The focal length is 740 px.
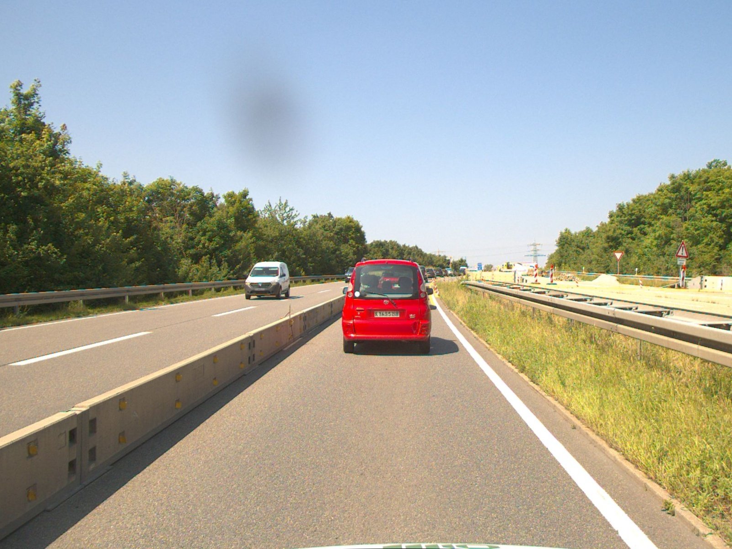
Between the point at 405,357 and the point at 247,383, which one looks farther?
the point at 405,357

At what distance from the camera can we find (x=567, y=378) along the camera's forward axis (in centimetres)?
806

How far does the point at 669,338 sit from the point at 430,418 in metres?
2.64

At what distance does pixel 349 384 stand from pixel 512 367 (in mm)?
2984

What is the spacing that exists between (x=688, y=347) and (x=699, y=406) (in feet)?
3.61

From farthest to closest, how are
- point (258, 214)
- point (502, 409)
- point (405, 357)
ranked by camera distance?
point (258, 214), point (405, 357), point (502, 409)

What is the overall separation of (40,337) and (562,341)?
11.3 meters

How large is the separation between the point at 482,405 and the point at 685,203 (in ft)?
254

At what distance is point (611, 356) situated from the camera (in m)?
9.23

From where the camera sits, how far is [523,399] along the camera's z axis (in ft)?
28.5

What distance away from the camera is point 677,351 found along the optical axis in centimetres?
805

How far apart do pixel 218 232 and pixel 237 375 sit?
45.1 metres

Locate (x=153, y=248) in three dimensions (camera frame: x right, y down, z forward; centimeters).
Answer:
(-1222, -143, 4330)

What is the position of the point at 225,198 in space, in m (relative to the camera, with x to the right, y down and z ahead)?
(-12.54, -6.49, 66.84)

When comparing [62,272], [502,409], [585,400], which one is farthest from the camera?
[62,272]

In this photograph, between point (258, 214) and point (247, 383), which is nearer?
point (247, 383)

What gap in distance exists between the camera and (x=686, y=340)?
7290 mm

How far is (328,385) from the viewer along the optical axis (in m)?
9.80

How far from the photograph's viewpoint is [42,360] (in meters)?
12.2

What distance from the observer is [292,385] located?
9706 millimetres

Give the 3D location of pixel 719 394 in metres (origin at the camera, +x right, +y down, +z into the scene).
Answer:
(3.19, 1.03, 6.53)

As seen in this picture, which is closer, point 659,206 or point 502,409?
point 502,409

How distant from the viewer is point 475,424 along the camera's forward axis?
729 centimetres
